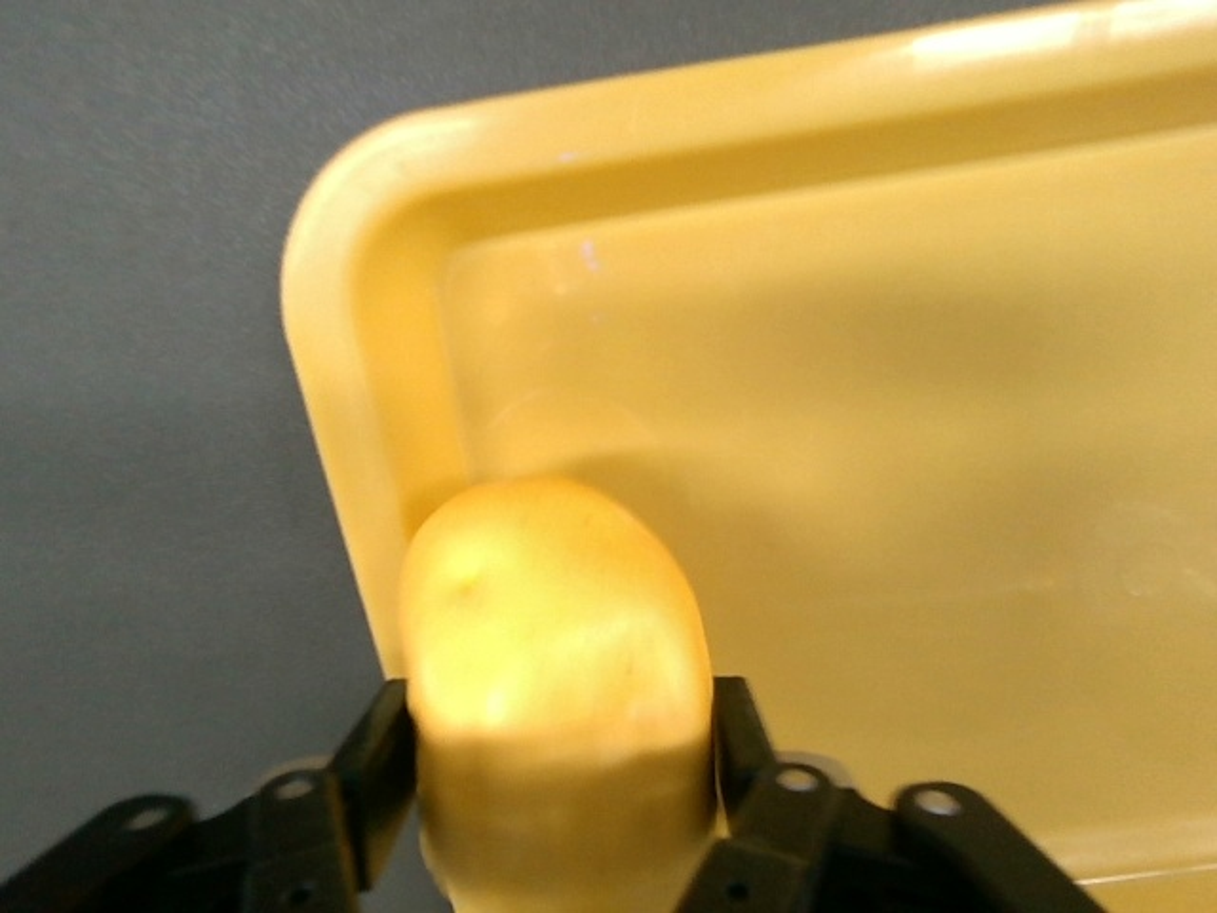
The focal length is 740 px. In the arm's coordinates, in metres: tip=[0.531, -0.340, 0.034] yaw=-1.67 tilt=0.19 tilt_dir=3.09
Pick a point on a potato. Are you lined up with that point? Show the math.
Potato: at (554, 609)
Where the gripper would land: (568, 743)
Gap right in the image ≈ 0.001 m
Gap up in the image ≈ 0.045 m
Image right, in the arm's axes = (cos(yaw), sin(yaw)) = (cos(-1.67), sin(-1.67)) = (-0.099, -0.995)
Image up, in the arm's axes = (-sin(yaw), cos(yaw)) = (0.995, -0.099)
Move = gap right × image right + gap up × image up = 0.001 × (-0.099, -0.995) + 0.045 × (0.995, -0.099) = (0.045, -0.005) m
Target = tip + move = (0.531, -0.340) + (0.045, -0.005) = (0.576, -0.345) m
Distance to move = √(0.045² + (-0.005)²) = 0.045 m
Lined up (within 0.02 m)? 0.045 ≥ 0.02, so no
